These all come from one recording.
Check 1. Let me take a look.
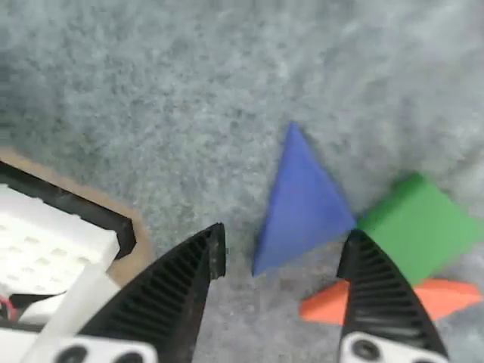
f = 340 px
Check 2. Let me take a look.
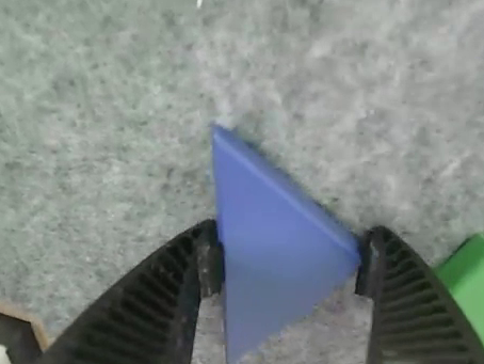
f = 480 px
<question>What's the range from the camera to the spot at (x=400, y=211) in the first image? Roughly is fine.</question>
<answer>The spot at (x=400, y=211) in the first image sits about 5 inches away.</answer>
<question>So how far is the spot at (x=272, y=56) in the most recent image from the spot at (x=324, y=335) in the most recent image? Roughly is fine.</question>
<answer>approx 3 inches</answer>
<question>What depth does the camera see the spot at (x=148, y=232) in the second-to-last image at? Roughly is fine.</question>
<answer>Roughly 6 inches.</answer>
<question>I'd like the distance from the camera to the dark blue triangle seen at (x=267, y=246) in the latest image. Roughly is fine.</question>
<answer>The camera is 4 inches from the dark blue triangle seen at (x=267, y=246) in the latest image.</answer>
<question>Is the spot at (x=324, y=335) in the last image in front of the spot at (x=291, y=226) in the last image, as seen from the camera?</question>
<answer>no</answer>
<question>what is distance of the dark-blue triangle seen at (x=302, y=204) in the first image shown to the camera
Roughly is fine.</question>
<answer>Estimated at 5 inches.</answer>
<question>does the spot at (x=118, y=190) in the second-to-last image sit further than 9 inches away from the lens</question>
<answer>no</answer>
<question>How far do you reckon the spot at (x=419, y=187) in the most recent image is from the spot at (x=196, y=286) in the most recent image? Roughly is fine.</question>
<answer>The distance is about 2 inches.</answer>
